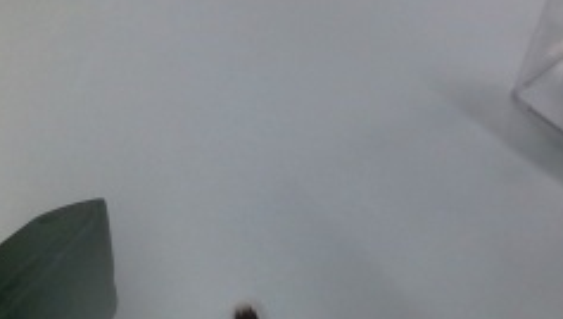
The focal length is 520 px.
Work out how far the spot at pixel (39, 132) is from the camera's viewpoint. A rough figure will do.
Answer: Estimated at 25 cm.
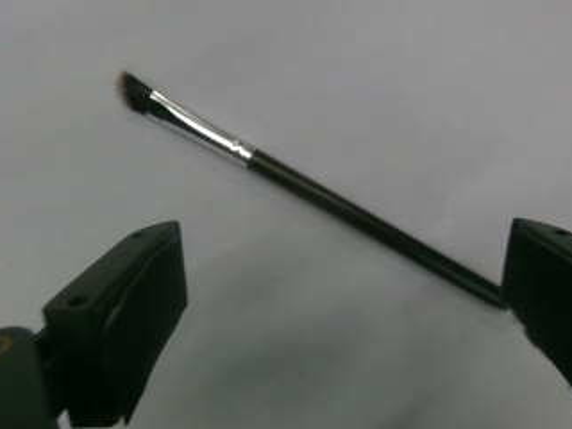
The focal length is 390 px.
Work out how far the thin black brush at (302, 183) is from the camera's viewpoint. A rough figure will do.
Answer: Estimated at 14 cm.
